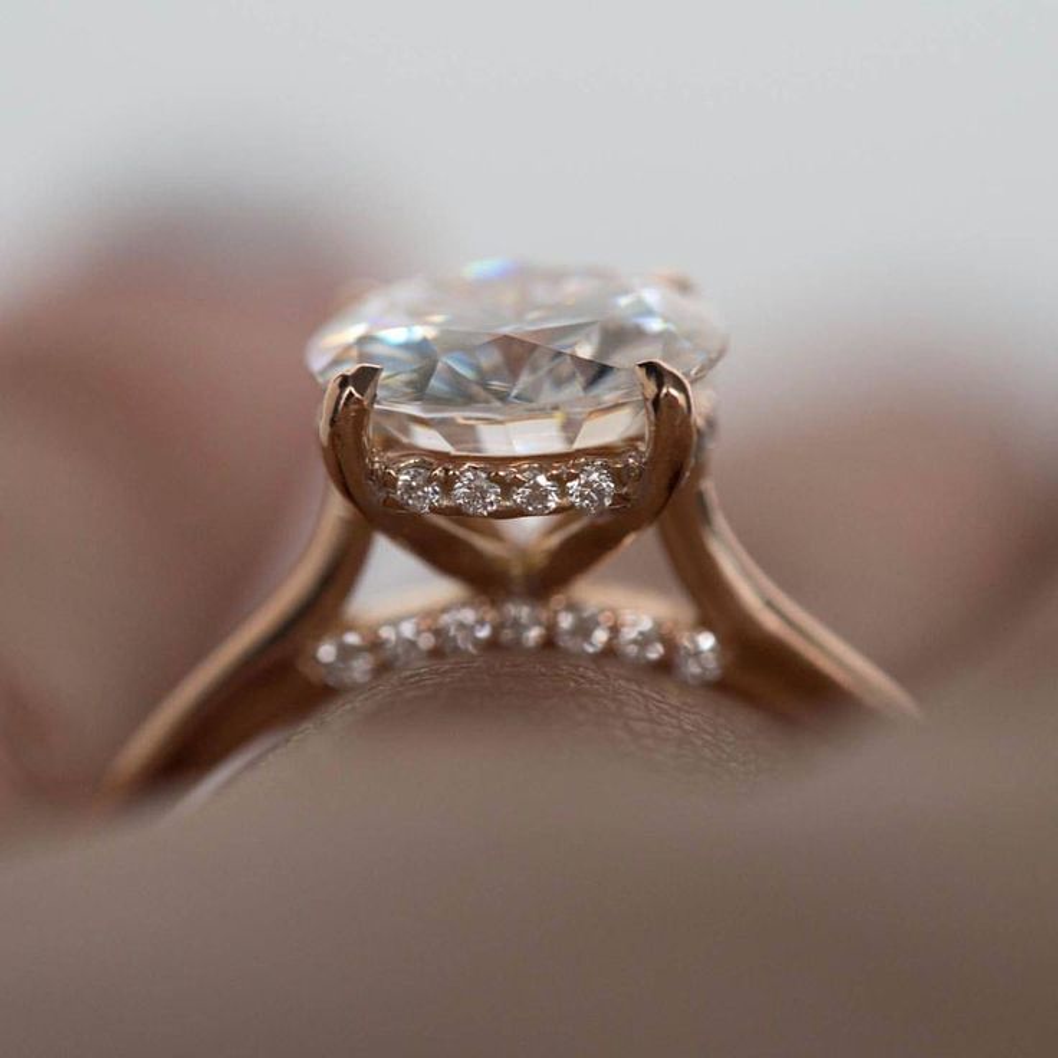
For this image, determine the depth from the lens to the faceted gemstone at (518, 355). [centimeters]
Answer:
3.8cm.
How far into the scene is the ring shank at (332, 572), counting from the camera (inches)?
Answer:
1.7in.
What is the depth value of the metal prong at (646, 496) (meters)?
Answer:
0.038m.
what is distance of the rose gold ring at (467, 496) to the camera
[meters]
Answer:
0.038m.
